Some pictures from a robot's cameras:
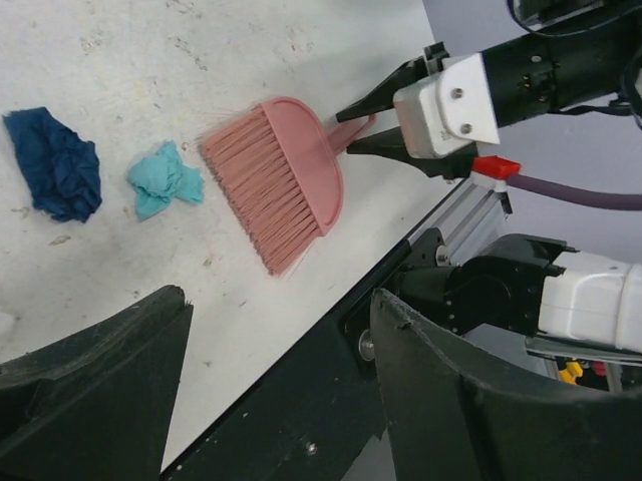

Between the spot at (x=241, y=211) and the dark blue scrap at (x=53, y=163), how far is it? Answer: about 13.3 cm
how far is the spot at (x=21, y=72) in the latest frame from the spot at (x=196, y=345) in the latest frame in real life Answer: about 19.2 cm
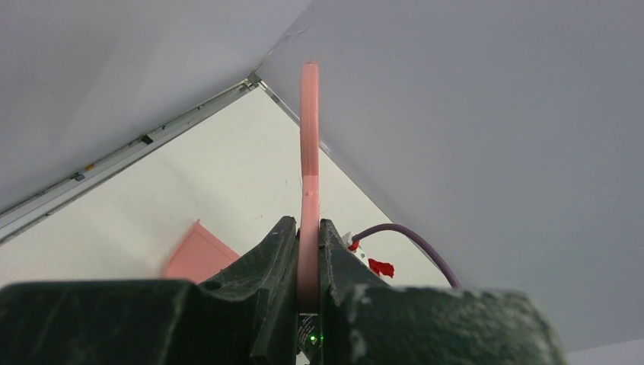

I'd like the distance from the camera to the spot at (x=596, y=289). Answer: about 83.0 cm
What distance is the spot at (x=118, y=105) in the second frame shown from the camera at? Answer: about 39.6 cm
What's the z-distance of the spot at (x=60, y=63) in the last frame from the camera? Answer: about 26.5 cm
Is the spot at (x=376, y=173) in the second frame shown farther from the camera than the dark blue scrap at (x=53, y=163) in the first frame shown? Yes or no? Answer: yes
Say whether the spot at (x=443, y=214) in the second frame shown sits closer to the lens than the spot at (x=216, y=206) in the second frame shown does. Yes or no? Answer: no
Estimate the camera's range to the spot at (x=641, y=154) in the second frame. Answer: about 64.1 cm
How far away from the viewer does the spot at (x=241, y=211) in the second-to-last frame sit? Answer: about 32.4 cm
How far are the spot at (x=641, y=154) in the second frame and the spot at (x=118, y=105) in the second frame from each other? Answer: about 90.7 cm
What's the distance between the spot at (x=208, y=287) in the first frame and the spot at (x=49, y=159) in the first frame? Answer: about 12.7 cm
